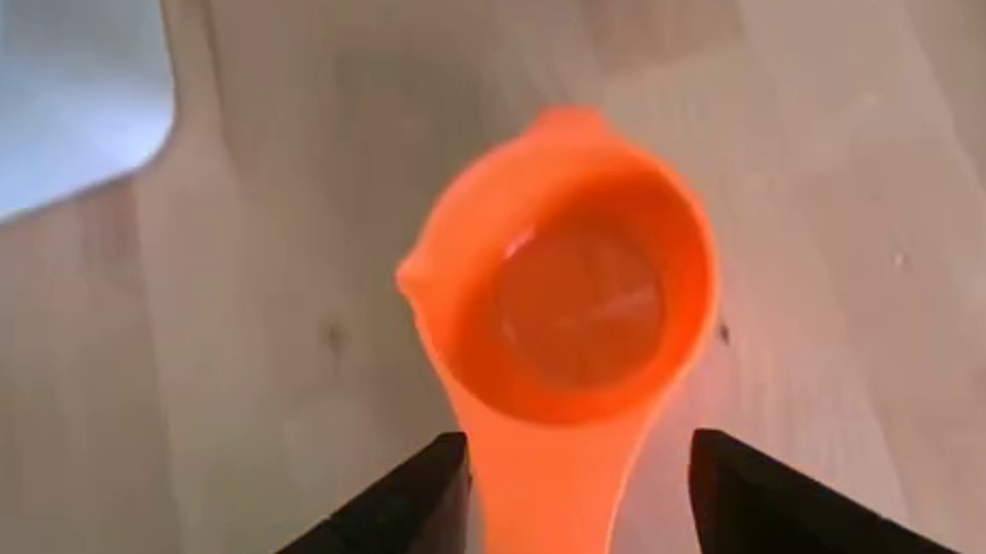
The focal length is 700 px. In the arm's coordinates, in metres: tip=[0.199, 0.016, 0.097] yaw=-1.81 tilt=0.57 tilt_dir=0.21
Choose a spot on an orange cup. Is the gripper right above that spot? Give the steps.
Orange cup: at (572, 304)
Spot straight below the gripper: (637, 452)
Gap right in the picture: about -0.016 m
Gap up in the picture: about 0.044 m
Picture right, in the arm's axes = (cos(yaw), sin(yaw)) = (cos(-1.81), sin(-1.81)) = (-0.237, -0.972)
Picture up, in the arm's axes = (-sin(yaw), cos(yaw)) = (0.972, -0.237)
Move = gap right * picture right + gap up * picture up = -0.016 * (-0.237, -0.972) + 0.044 * (0.972, -0.237) = (0.047, 0.005) m
Target = tip + move = (0.199, 0.016) + (0.047, 0.005) = (0.246, 0.021) m
Distance to move = sqrt(0.047^2 + 0.005^2) = 0.047 m
Lined up (within 0.02 m)? 0.047 >= 0.02, so no
